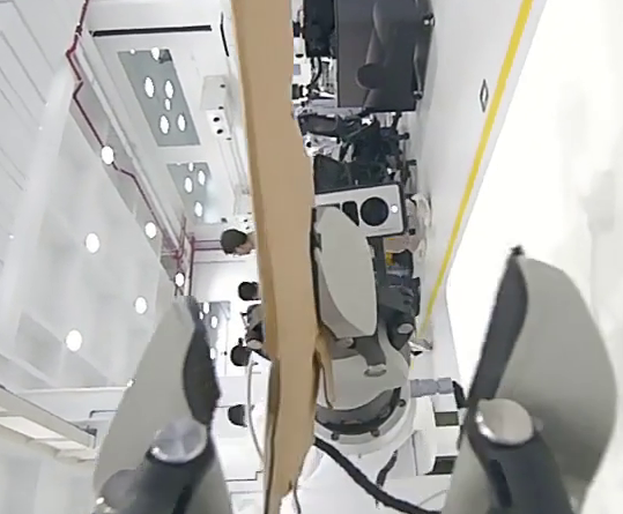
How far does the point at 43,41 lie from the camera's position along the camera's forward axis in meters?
5.969

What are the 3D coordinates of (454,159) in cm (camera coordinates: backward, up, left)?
(-308.4, 54.6, -80.2)

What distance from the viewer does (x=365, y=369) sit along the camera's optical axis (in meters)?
0.276

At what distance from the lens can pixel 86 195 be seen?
268.06 inches

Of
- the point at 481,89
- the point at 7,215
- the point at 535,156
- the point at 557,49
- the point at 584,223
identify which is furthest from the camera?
the point at 7,215

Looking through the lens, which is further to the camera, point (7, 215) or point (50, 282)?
point (50, 282)

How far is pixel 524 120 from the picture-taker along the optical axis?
1.550 ft

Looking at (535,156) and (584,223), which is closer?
(584,223)

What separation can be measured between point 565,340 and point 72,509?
693.7 centimetres

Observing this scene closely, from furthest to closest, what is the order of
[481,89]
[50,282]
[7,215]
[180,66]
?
[180,66]
[50,282]
[7,215]
[481,89]

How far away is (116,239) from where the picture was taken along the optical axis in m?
7.267

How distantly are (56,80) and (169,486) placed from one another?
22.625 ft

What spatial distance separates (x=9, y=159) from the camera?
5447 millimetres

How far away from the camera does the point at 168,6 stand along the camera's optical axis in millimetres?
7248

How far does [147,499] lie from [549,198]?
0.411 m

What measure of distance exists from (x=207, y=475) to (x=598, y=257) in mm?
334

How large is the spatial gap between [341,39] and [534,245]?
3.037 m

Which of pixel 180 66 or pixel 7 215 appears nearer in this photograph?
pixel 7 215

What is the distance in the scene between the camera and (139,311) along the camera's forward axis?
7.434 meters

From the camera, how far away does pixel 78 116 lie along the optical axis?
22.568ft

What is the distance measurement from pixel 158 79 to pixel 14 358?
4.106 m

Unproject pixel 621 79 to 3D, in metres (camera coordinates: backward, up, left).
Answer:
(-0.317, 0.108, -0.185)

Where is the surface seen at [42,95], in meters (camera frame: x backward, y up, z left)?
(-5.925, 1.636, 2.730)
